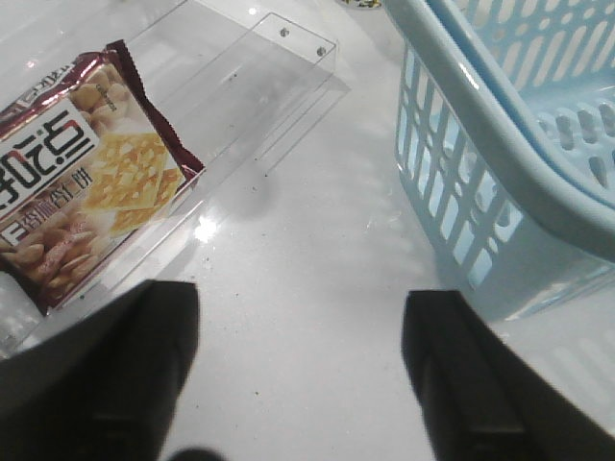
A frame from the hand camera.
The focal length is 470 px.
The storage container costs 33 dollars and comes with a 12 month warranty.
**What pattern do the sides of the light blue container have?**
rows of elongated holes

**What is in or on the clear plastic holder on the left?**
a brown snack packet

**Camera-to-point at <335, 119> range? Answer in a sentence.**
I'd estimate 42.7 cm.

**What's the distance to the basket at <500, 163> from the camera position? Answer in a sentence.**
It's 18.3 cm away.

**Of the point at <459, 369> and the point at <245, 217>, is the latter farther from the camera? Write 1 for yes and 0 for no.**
1

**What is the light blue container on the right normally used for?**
holding or storing items

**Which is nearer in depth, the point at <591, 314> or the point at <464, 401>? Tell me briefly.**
Looks like the point at <464, 401>.

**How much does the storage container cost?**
33 dollars

